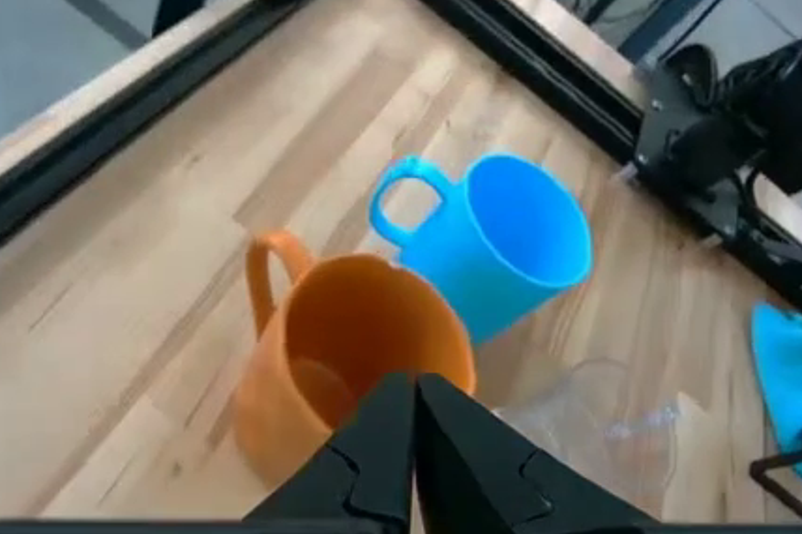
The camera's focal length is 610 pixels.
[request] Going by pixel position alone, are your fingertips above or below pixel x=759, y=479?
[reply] Above.
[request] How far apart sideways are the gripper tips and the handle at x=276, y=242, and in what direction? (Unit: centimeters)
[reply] Left by 5.0 centimeters.
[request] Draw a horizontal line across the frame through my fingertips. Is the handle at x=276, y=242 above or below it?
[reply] Above.
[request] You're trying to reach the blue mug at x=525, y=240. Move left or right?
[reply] Right.
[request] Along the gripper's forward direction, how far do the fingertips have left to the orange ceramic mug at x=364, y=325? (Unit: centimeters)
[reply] Approximately 18.4 centimeters.
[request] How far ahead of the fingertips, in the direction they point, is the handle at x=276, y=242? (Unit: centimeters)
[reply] Approximately 16.3 centimeters.
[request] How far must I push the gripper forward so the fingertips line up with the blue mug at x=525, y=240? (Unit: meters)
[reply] Approximately 0.272 meters.
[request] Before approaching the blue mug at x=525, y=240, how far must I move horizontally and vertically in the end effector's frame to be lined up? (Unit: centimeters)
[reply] Right by 8.9 centimeters, down by 4.2 centimeters.
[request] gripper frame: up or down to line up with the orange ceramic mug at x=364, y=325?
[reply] Down.
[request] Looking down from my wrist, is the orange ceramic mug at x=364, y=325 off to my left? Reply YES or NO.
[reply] YES.
